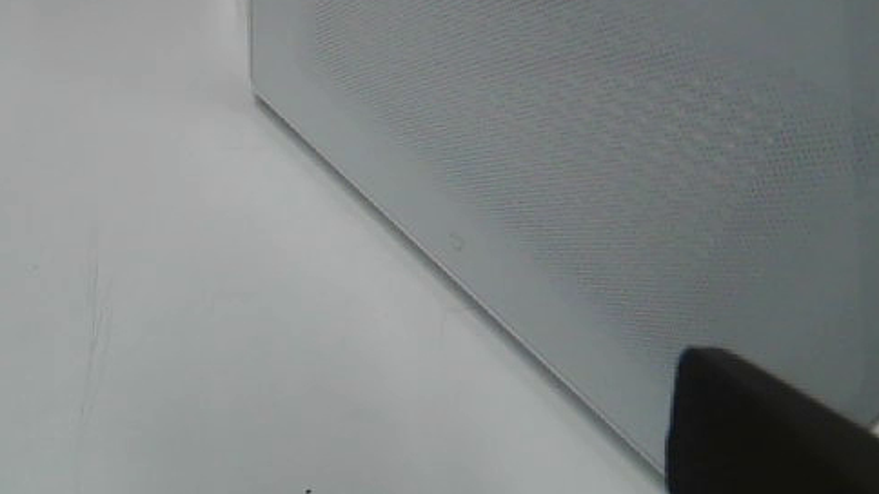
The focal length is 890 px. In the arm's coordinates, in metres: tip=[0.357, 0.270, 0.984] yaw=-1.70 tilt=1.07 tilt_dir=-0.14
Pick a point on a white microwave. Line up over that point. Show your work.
White microwave: pixel (598, 48)
Going straight down, the gripper lands: below the picture
Error right in the picture: about 0.099 m
Error up in the picture: about 0.192 m
Picture right, in the arm's axes = (cos(yaw), sin(yaw)) = (cos(-1.70), sin(-1.70)) = (-0.129, -0.992)
Picture up, in the arm's axes = (-sin(yaw), cos(yaw)) = (0.992, -0.129)
Move = error right * picture right + error up * picture up = 0.099 * (-0.129, -0.992) + 0.192 * (0.992, -0.129) = (0.178, -0.123) m
Target = tip + move = (0.357, 0.270) + (0.178, -0.123) = (0.535, 0.147) m
Length of the move = sqrt(0.178^2 + (-0.123)^2) = 0.216 m
Lined up to begin with (within 0.02 m)? 0.216 >= 0.02, so no
